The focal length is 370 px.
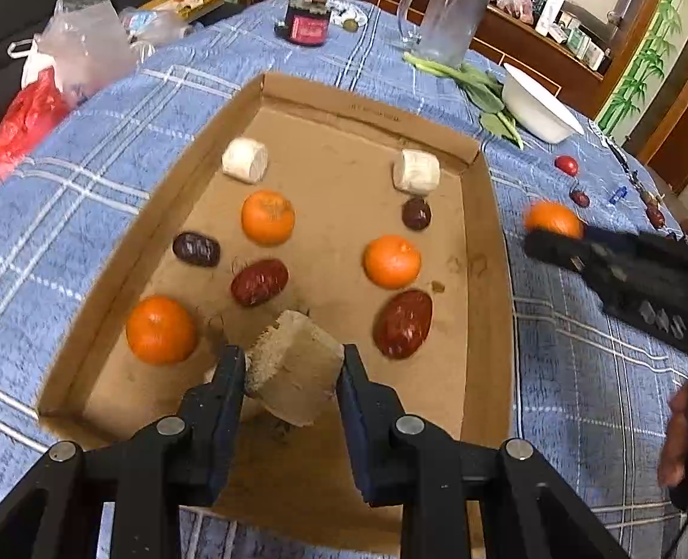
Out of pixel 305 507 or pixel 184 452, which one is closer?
pixel 184 452

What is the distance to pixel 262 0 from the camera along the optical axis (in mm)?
997

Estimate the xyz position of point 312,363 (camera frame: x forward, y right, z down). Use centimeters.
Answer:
(10.8, -0.9, 2.5)

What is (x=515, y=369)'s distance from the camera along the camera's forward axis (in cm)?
22.7

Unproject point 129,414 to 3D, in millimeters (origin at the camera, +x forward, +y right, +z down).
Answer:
(143, -98, 66)

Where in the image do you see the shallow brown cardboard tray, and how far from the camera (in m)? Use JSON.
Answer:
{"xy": [491, 275], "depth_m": 0.229}

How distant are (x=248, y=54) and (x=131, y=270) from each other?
0.988 ft

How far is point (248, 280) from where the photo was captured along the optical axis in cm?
18.1

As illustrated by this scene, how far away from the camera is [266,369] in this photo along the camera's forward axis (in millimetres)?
105

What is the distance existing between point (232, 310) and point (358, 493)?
115mm

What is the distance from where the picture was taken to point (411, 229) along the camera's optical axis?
260mm

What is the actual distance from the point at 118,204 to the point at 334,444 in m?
0.19

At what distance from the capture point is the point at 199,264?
190 millimetres

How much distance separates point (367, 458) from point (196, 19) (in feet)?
4.04

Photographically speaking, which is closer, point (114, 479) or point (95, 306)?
point (114, 479)

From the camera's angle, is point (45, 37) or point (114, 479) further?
point (45, 37)

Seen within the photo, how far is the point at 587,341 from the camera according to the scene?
0.865 ft

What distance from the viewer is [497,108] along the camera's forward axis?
42.9cm
